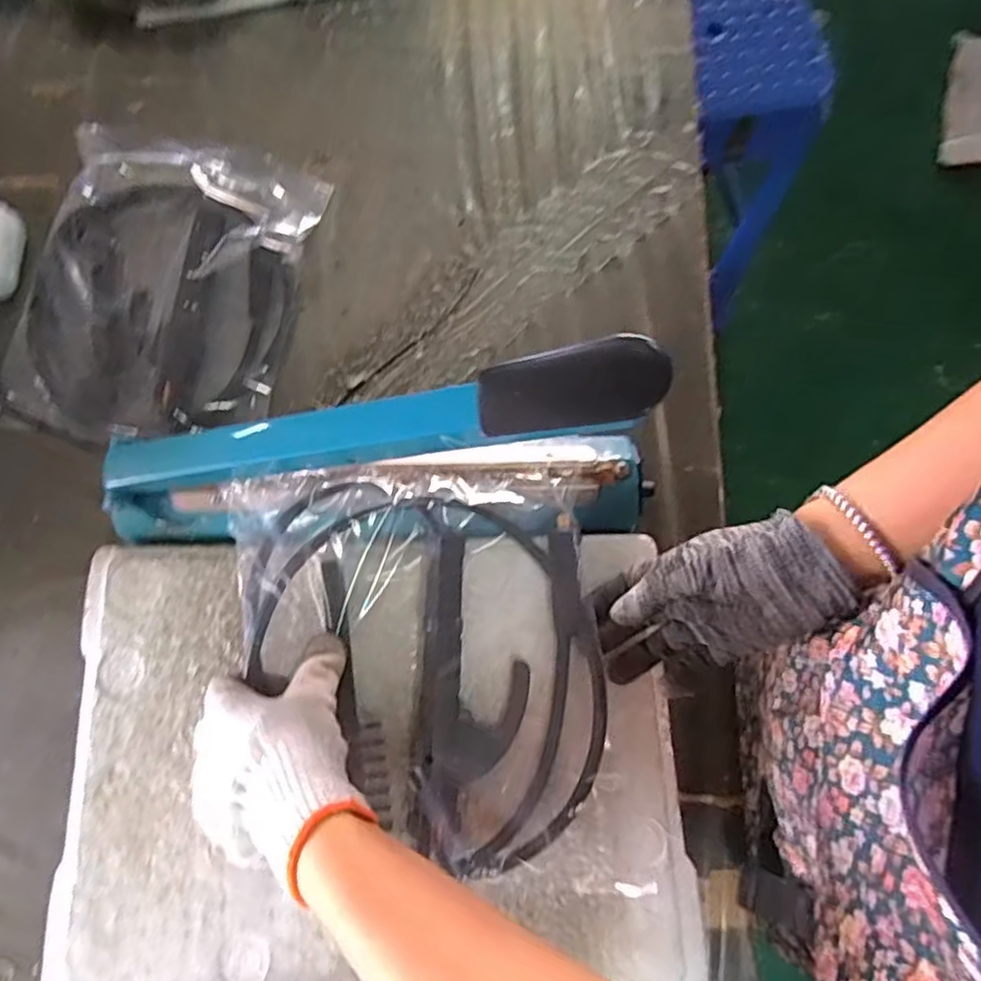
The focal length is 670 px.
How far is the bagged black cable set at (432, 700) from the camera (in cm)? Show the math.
Endpoints: (463, 485), (463, 878)
True size ≈ 26.0 cm
Size in the image = 878 - 485 = 393 px
Distance from the camera = focal length × true size / size in the image = 670 × 26.0 / 393 = 44.3 cm
